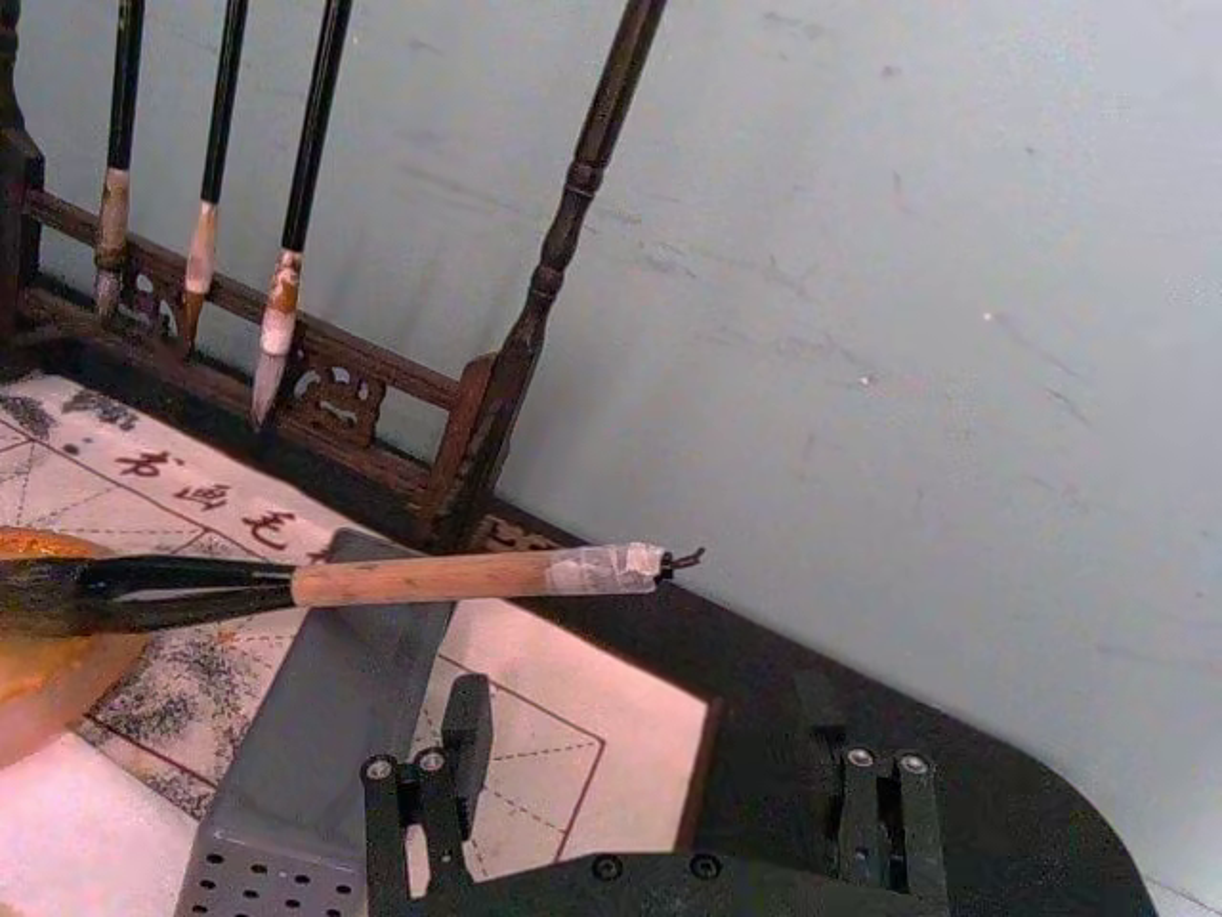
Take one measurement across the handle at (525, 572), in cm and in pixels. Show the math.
Actual span: about 11.5 cm
Endpoints: (292, 582), (666, 567)
Span in pixels = sqrt((666 - 292)^2 + (582 - 567)^2) = 374 px
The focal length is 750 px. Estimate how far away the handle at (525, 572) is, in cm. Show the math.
Depth = focal length * actual span / span in pixels = 750 * 11.5 / 374 = 23.1 cm
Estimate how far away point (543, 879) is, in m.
0.10
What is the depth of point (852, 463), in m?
0.40
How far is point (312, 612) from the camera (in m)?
0.24
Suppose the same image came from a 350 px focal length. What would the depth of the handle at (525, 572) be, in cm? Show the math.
Depth = focal length * actual span / span in pixels = 350 * 11.5 / 374 = 10.8 cm
